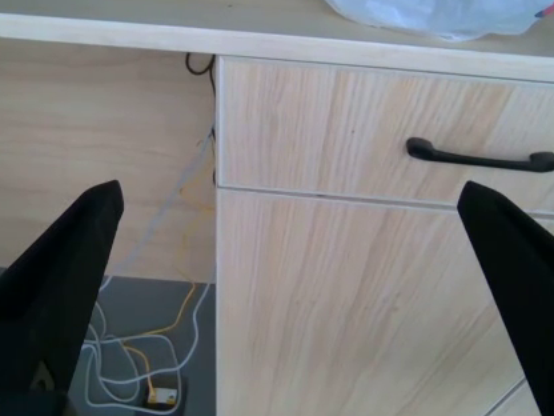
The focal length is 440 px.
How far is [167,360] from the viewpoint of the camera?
1.098 meters

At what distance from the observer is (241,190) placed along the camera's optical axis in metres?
0.390

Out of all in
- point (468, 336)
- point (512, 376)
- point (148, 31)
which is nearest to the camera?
point (148, 31)

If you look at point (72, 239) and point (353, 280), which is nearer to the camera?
point (72, 239)

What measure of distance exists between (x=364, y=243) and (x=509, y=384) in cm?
39.9

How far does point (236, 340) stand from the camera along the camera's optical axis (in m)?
0.576

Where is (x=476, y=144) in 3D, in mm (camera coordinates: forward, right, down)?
(367, 164, -52)

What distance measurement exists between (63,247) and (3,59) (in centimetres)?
92.3

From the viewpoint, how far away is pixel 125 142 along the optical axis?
3.110 feet

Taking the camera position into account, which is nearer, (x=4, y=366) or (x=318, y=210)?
(x=4, y=366)

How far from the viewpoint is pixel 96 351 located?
110.1 cm

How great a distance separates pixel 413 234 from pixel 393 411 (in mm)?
432

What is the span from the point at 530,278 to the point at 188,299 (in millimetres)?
1186

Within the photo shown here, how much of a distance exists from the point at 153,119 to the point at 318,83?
0.664m

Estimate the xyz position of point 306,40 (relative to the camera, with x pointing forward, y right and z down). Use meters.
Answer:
(0.312, 0.021, -0.119)

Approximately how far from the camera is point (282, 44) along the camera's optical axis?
0.312 metres

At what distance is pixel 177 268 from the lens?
1.237 m

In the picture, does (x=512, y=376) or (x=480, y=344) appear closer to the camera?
(x=480, y=344)

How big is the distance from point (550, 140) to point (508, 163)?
0.128 ft

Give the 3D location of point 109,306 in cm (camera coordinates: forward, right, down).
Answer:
(118.5, -46.1, 26.9)

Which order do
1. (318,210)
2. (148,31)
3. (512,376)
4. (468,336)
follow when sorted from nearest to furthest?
(148,31), (318,210), (468,336), (512,376)

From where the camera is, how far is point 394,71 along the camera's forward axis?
31.8 cm

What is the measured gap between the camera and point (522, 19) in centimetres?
31.0
